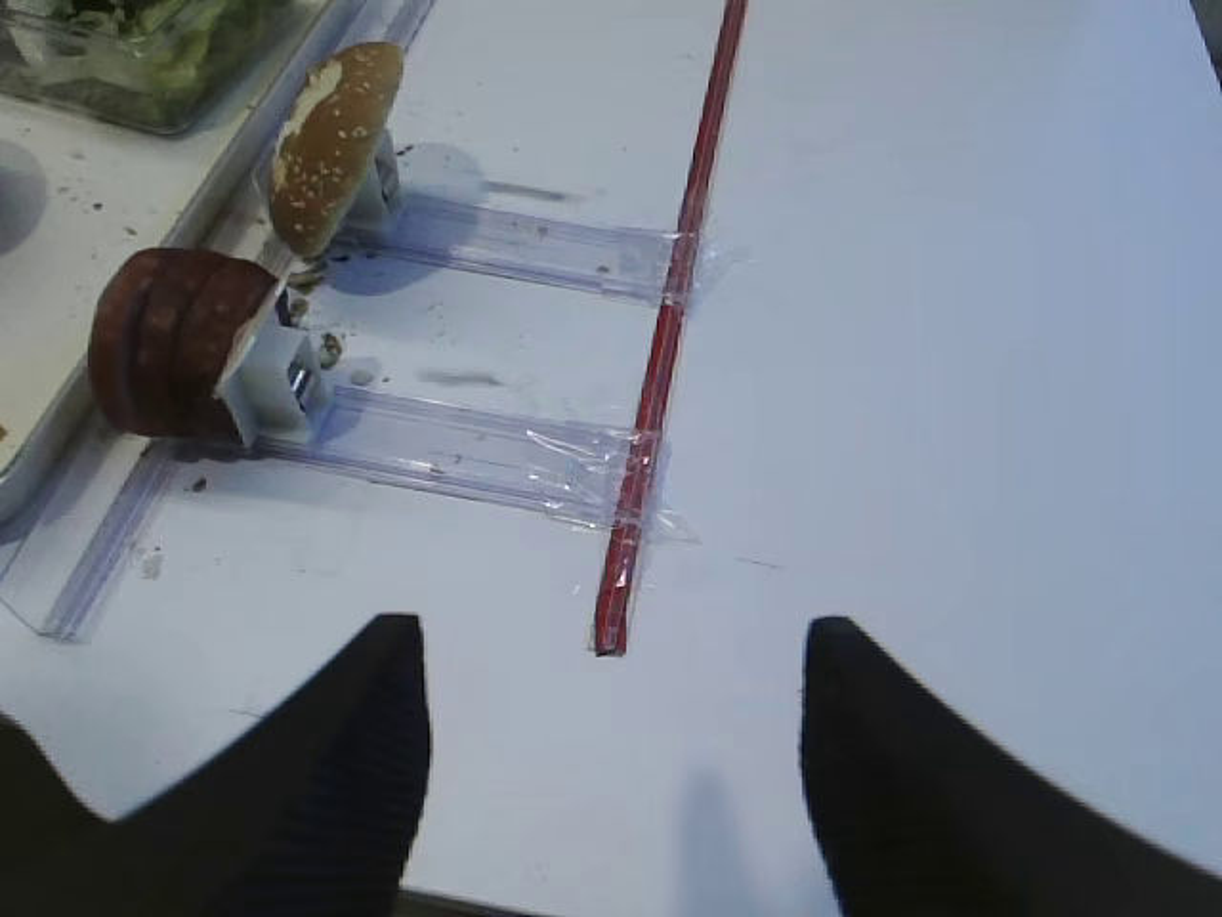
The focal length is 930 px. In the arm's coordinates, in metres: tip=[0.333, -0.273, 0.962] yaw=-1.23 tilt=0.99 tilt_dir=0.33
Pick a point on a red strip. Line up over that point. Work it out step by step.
Red strip: pixel (663, 354)
Where the gripper would land: (599, 902)
Gap right in the image ≈ 0.024 m
Gap up in the image ≈ 0.196 m
Image right, in the arm's axes = (cos(yaw), sin(yaw)) = (cos(-1.23), sin(-1.23)) = (0.334, -0.942)
Image up, in the arm's axes = (-sin(yaw), cos(yaw)) = (0.942, 0.334)
Move = gap right × image right + gap up × image up = 0.024 × (0.334, -0.942) + 0.196 × (0.942, 0.334) = (0.193, 0.043) m
Target = tip + move = (0.333, -0.273) + (0.193, 0.043) = (0.526, -0.230) m
Length of the move = √(0.193² + 0.043²) = 0.198 m
Lined up before moving (within 0.02 m)? 0.198 ≥ 0.02, so no
